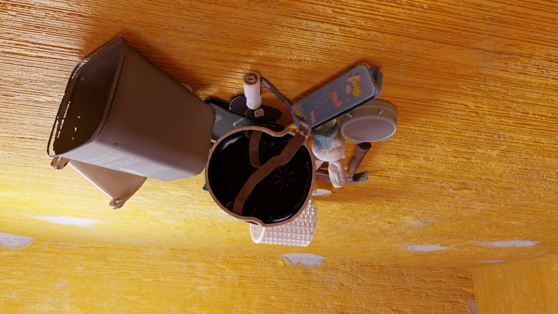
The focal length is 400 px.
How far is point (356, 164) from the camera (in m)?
1.104
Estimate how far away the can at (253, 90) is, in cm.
78.2
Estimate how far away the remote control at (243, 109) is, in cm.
86.1
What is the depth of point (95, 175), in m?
0.924
